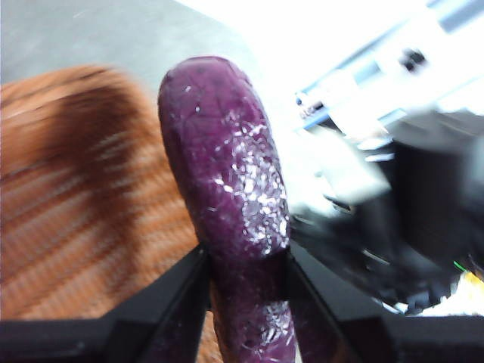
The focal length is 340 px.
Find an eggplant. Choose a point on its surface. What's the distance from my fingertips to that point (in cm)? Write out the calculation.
Where the fingertips would meet: at (247, 251), depth ≈ 13.3 cm
Eggplant: at (231, 182), depth ≈ 11.0 cm
Ahead = object depth - fingertip depth = 11.0 - 13.3 = -2.3 cm
Right of the fingertips ≈ -0.5 cm
Down from the fingertips ≈ -2.7 cm
Straight-line distance = sqrt(ahead^2 + right^2 + down^2) = sqrt((-2.3)^2 + (-0.5)^2 + (-2.7)^2) = 3.6 cm
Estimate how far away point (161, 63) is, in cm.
58.5
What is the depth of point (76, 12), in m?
0.484
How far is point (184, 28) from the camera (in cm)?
71.1
